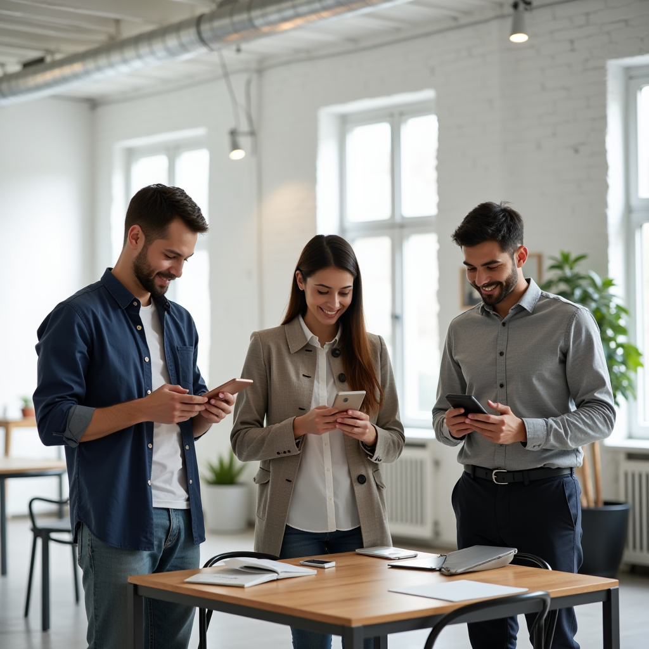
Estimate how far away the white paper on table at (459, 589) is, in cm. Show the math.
Endpoints: (390, 591), (527, 589)
Real size ≈ 34.5 cm
Size in the image = √((527 - 390)² + (591 - 589)²) = 137 px
Focal length ≈ 970 px
Distance = focal length × real size / size in the image = 970 × 34.5 / 137 = 244.3 cm
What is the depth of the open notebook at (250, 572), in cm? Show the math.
Endpoints: (195, 574), (315, 573)
Real size ≈ 32.6 cm
Size in the image = √((315 - 195)² + (574 - 573)²) = 120 px
Distance = focal length × real size / size in the image = 970 × 32.6 / 120 = 263.5 cm
